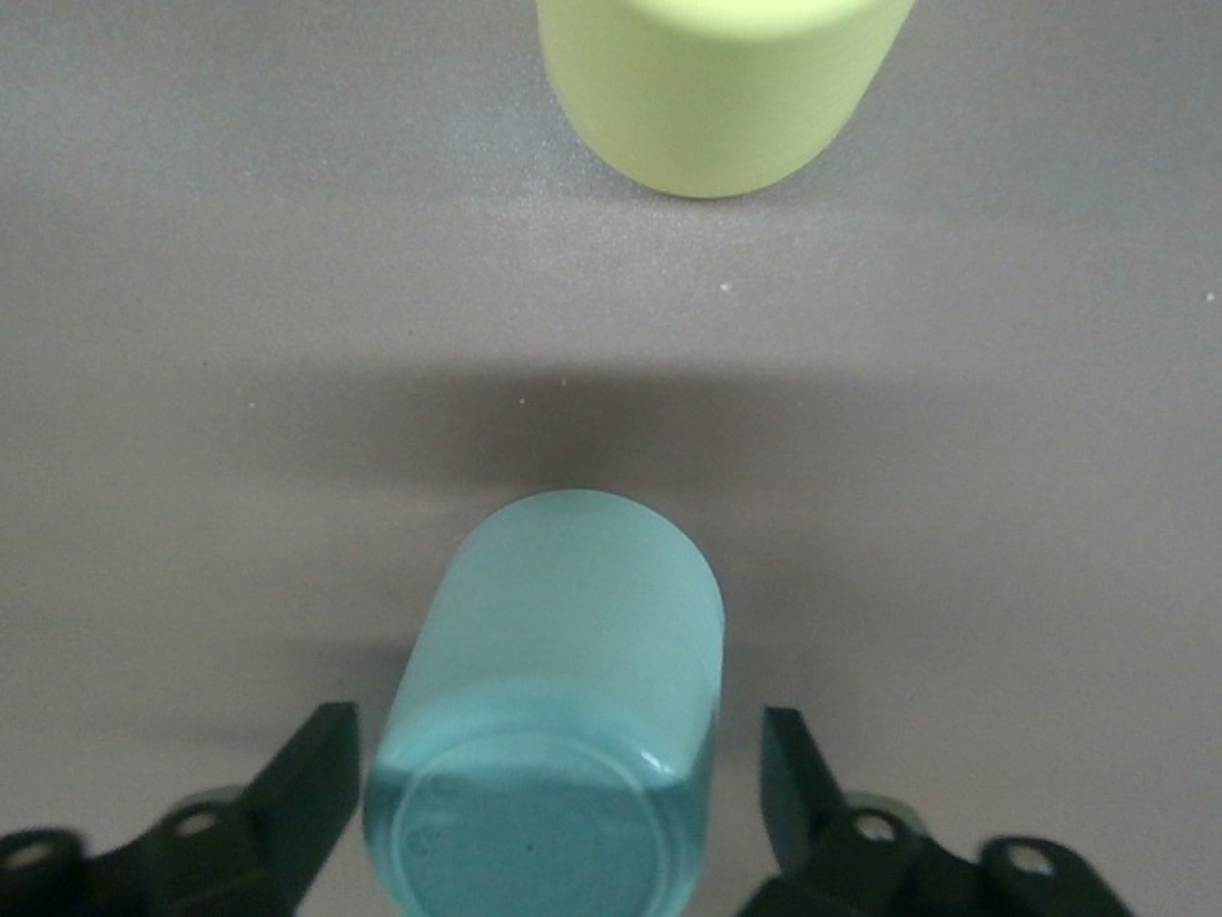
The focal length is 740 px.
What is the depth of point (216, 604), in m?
0.197
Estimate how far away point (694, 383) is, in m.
0.179
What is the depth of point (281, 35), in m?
0.166
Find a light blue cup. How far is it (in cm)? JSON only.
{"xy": [537, 788], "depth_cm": 11.1}
